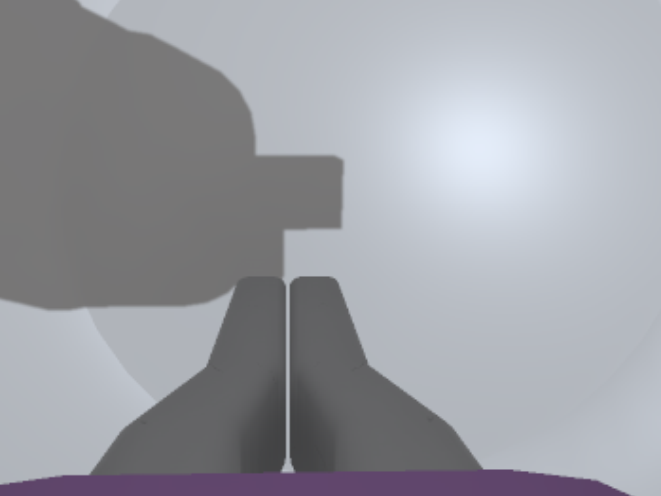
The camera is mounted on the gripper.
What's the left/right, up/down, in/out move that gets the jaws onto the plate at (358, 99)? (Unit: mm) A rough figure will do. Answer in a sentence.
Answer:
You'd move 16 millimetres to the right, 39 millimetres up and 26 millimetres forward.
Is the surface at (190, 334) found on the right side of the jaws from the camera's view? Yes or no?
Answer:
No
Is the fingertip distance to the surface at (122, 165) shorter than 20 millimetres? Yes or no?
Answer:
No
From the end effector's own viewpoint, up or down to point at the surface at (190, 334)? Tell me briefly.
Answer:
In the picture, down.
